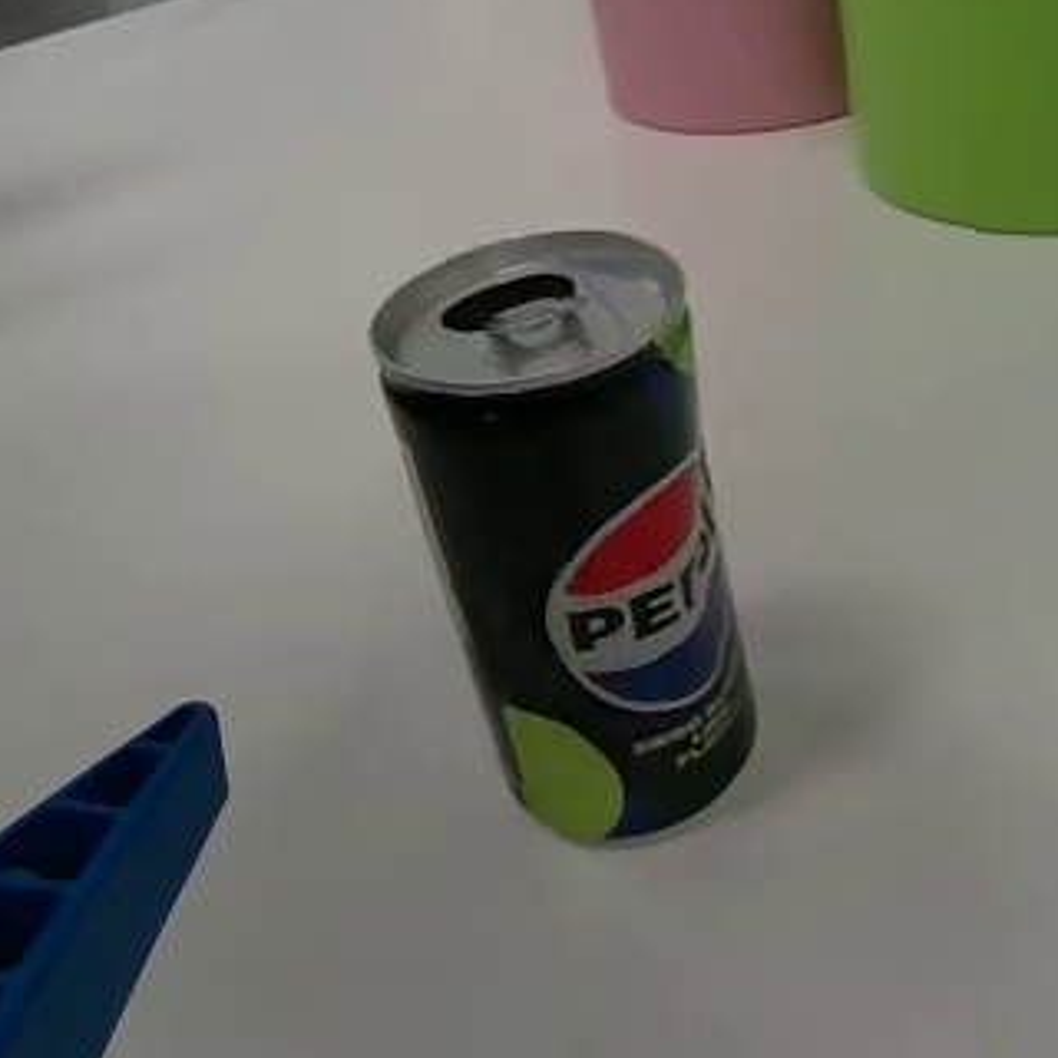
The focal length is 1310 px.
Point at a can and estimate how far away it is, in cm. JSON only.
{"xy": [547, 434], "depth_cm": 19.8}
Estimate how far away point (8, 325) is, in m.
0.489
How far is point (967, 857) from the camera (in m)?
0.230
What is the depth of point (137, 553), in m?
0.346
